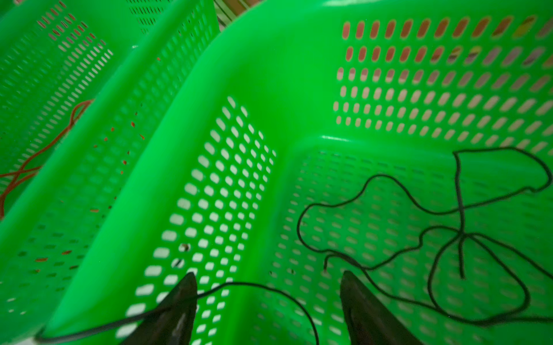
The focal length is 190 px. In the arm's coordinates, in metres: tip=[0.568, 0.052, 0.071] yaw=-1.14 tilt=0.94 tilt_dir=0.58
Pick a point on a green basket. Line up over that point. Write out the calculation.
Green basket: at (317, 108)
Where the gripper would land: (283, 279)
Error right in the image ≈ 0.036 m
Error up in the image ≈ 0.113 m
Image right, in the arm's axes = (cos(yaw), sin(yaw)) = (cos(-1.14), sin(-1.14)) = (0.418, -0.909)
Image up, in the arm's axes = (-sin(yaw), cos(yaw)) = (0.909, 0.418)
Move = error right × image right + error up × image up = 0.036 × (0.418, -0.909) + 0.113 × (0.909, 0.418) = (0.118, 0.015) m
Goal = tip + move = (0.568, 0.052) + (0.118, 0.015) = (0.686, 0.067) m
Distance to move = √(0.118² + 0.015²) = 0.119 m
Lined up before moving (within 0.02 m)? 0.119 ≥ 0.02, so no
